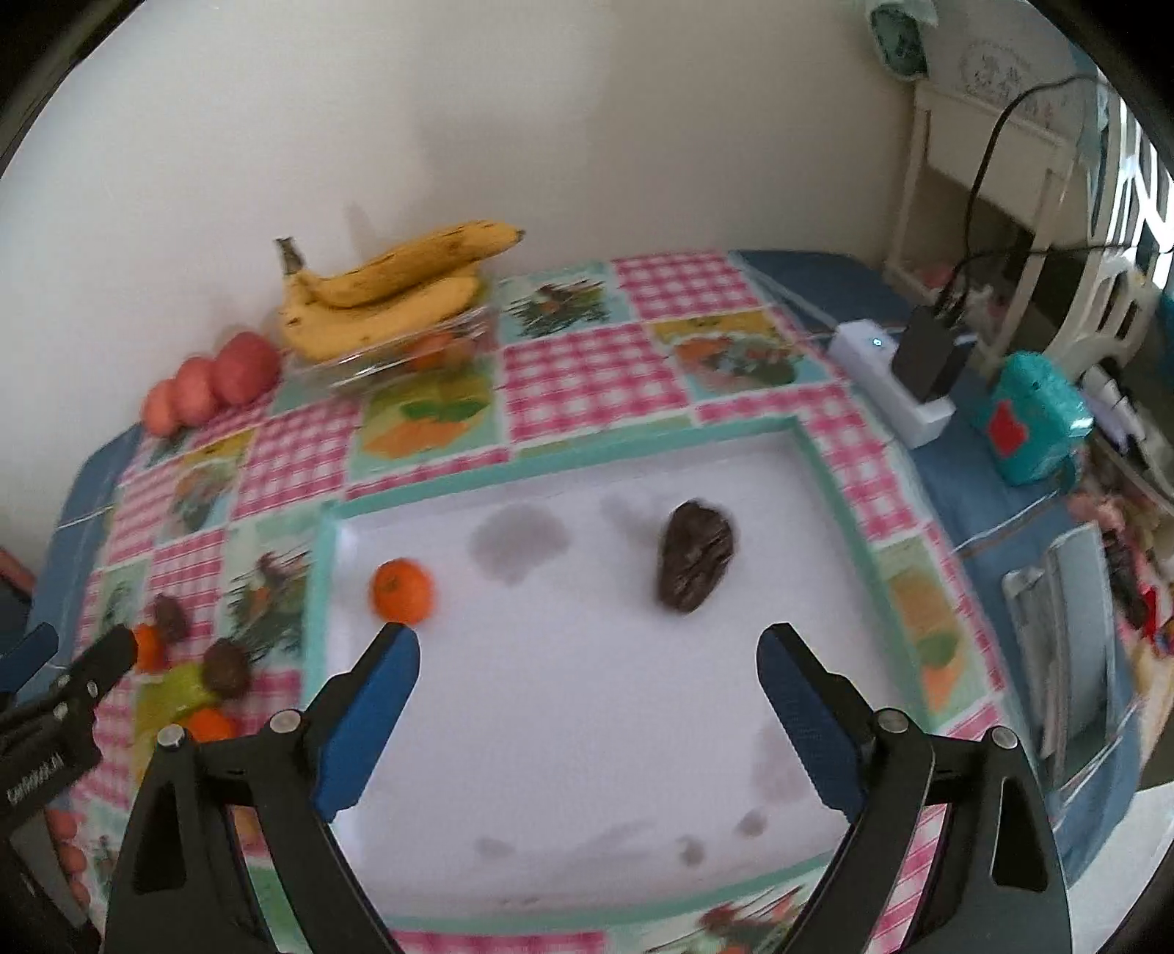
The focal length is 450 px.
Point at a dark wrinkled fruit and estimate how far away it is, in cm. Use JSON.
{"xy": [698, 534], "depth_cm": 20.7}
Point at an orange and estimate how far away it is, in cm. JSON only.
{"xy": [401, 584], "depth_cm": 21.1}
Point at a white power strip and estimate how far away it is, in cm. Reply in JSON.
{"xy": [862, 349], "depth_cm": 28.8}
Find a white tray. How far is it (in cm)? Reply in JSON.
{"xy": [588, 746], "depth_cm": 18.7}
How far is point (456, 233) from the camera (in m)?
0.296
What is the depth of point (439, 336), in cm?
30.3
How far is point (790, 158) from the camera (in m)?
0.348
